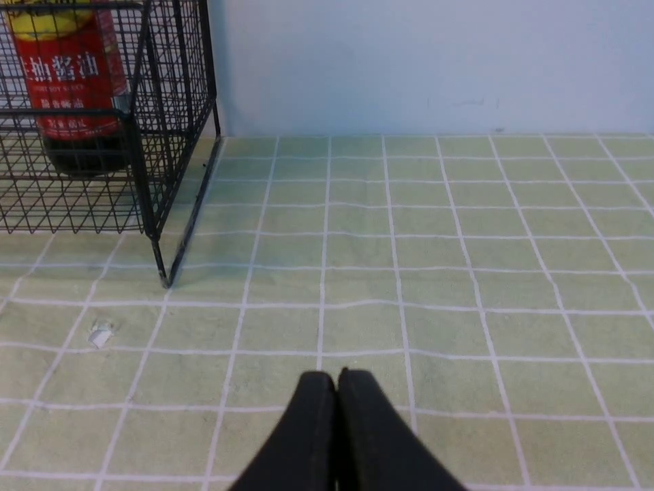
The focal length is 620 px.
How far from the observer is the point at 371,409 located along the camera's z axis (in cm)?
9.6

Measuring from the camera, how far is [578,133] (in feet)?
1.873

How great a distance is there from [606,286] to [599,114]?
0.774 feet

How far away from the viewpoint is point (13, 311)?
1.230 ft

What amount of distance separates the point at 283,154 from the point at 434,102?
144mm

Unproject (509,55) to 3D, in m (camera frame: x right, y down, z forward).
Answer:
(0.155, -0.161, 0.533)

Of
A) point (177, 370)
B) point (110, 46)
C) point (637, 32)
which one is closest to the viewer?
point (177, 370)

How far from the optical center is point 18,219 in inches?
18.10

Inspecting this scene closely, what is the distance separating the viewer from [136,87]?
32.7 cm

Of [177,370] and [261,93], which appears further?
[261,93]

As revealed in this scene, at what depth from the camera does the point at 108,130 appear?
0.416 metres

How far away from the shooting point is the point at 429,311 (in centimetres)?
37.0

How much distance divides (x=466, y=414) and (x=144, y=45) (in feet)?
0.853

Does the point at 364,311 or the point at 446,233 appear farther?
the point at 446,233

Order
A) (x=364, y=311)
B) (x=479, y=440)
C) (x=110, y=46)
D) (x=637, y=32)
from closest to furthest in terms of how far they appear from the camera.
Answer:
(x=479, y=440) → (x=364, y=311) → (x=110, y=46) → (x=637, y=32)

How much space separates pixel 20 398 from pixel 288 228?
206 millimetres

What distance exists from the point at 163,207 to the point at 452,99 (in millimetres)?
293

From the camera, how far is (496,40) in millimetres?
526

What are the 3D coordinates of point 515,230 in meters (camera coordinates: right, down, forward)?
(0.134, -0.010, 0.442)

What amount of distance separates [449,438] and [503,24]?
364mm

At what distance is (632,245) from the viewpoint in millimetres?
425

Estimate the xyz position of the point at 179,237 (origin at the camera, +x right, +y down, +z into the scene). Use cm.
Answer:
(-10.4, -0.6, 43.6)

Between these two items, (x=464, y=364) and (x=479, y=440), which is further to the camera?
(x=464, y=364)
